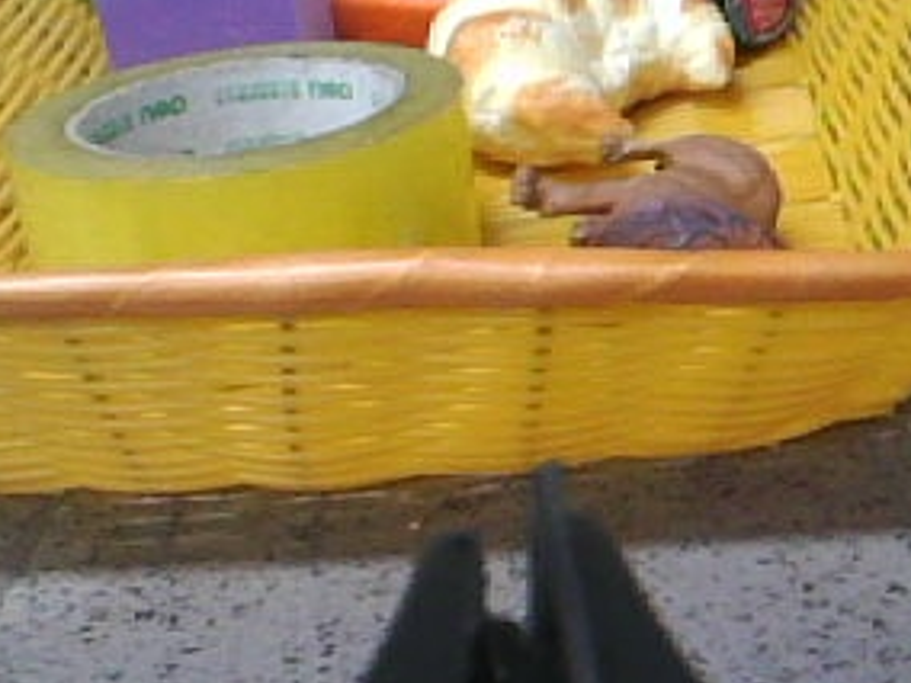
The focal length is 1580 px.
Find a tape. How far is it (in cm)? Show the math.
Location: (332, 142)
Edge pixels: (12, 165), (467, 138)
Size in the image = sqrt((467 - 12)^2 + (165 - 138)^2) = 456 px
Physical size ≈ 10.3 cm
Distance from the camera = focal length * physical size / size in the image = 1580 * 10.3 / 456 = 35.7 cm
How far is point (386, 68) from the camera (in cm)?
40.3
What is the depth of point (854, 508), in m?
0.305
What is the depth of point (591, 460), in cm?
32.1
